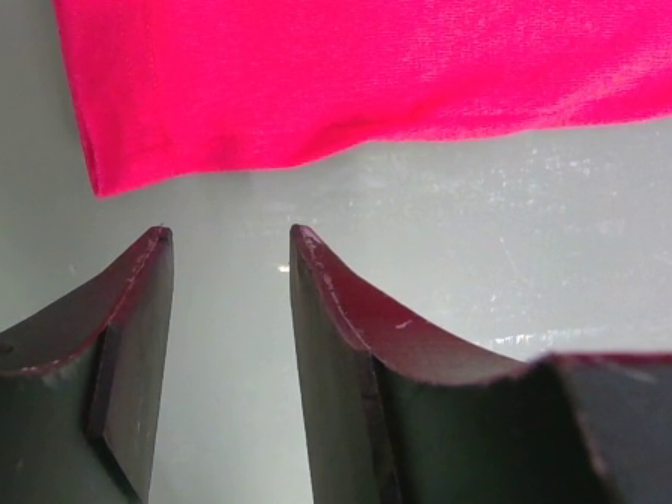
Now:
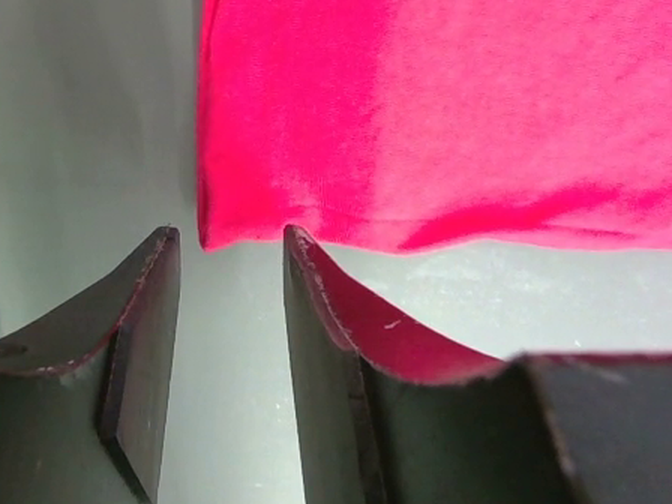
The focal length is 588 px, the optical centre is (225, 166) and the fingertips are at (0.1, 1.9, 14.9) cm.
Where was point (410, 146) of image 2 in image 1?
[279, 57]
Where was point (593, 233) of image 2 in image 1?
[482, 119]
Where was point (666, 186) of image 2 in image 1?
[549, 61]
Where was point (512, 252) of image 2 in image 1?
[409, 153]
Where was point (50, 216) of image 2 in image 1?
out of view
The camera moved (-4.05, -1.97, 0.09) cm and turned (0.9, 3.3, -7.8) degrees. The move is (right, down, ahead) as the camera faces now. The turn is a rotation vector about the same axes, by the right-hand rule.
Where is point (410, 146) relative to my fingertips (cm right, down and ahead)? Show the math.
Same point in image 1: (279, 57)
Lens distortion: small
Without the rotation = (279, 57) rotated by (-0.9, -3.3, 7.8) degrees = (259, 73)
Disparity in x = 259 − 410 = -151 px
Pixels from centre = 259 − 225 = 34 px
Depth = (focal length × move right − pixels from centre × move ahead) ÷ disparity = (588 × (-4.05) − 34 × 0.09) ÷ (-151) = (-2381.4 − 3.06) ÷ (-151) = -2384.46 ÷ (-151) = 15.8 cm
Right of the camera = (x − centre x) × depth ÷ focal length = (410 − 225) × 15.8 ÷ 588 = 5.0 cm
Down from the camera = (y − centre y) × depth ÷ focal length = (146 − 166) × 15.8 ÷ 588 = -0.5 cm
From the fingertips = (right, down, depth) − fingertips = (5.0, -0.5, 15.8) − (0.1, 1.9, 14.9) = (4.9, -2.4, 0.9) cm
Is that point where the fingertips would close? no
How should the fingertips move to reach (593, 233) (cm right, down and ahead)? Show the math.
Same point in image 1: (482, 119)
Lens distortion: small
Without the rotation = (482, 119) rotated by (-0.9, -3.3, 7.8) degrees = (446, 161)
Disparity in x = 446 − 593 = -147 px
Pixels from centre = 446 − 225 = 221 px
Depth = (focal length × move right − pixels from centre × move ahead) ÷ disparity = (588 × (-4.05) − 221 × 0.09) ÷ (-147) = (-2381.4 − 19.89) ÷ (-147) = -2401.29 ÷ (-147) = 16.3 cm
Right of the camera = (x − centre x) × depth ÷ focal length = (593 − 225) × 16.3 ÷ 588 = 10.2 cm
Down from the camera = (y − centre y) × depth ÷ focal length = (233 − 166) × 16.3 ÷ 588 = 1.9 cm
From the fingertips = (right, down, depth) − fingertips = (10.2, 1.9, 16.3) − (0.1, 1.9, 14.9) = (10.1, 0.0, 1.4) cm
Is that point where the fingertips would close? no
